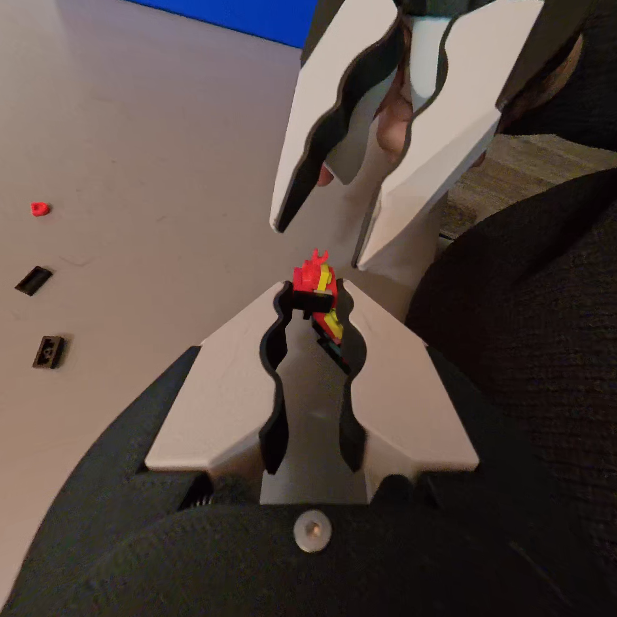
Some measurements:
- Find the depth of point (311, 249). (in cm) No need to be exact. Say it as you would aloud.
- twenty-one centimetres
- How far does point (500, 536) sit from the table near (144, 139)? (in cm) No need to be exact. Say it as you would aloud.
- twenty-eight centimetres
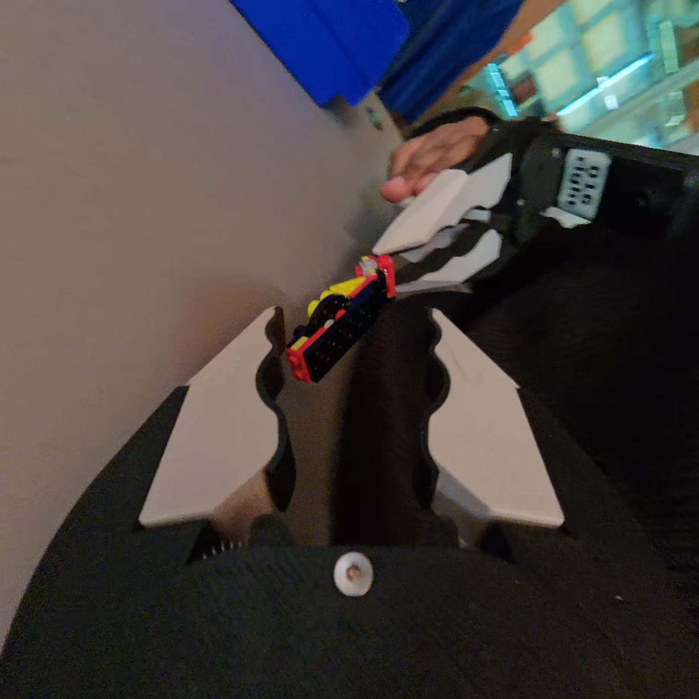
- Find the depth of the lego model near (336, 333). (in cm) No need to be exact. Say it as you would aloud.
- fourteen centimetres
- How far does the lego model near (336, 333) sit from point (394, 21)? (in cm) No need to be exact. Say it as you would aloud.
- twenty-eight centimetres
